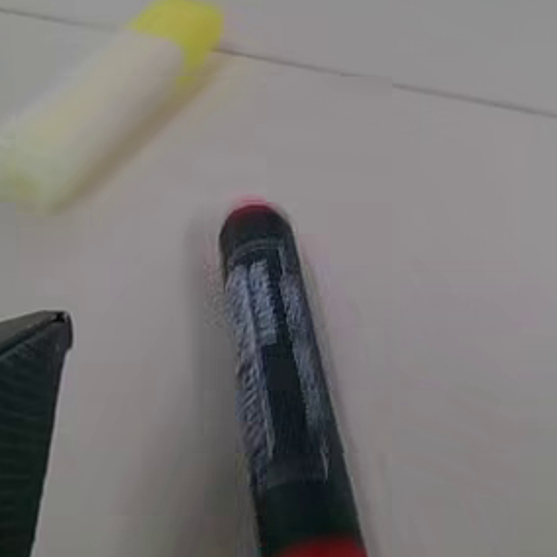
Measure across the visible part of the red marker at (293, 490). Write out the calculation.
Physical span: about 1.8 cm
Edge pixels: (251, 499), (349, 479)
Span in pixels = sqrt((349 - 251)^2 + (499 - 479)^2) = 100 px
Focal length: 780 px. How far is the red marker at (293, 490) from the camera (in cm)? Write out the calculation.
Depth = focal length * physical span / span in pixels = 780 * 1.8 / 100 = 14.0 cm
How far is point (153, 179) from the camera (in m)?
0.210
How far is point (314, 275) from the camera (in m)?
0.191
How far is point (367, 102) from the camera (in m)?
0.261
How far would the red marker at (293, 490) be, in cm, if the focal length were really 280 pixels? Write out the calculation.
Depth = focal length * physical span / span in pixels = 280 * 1.8 / 100 = 5.0 cm
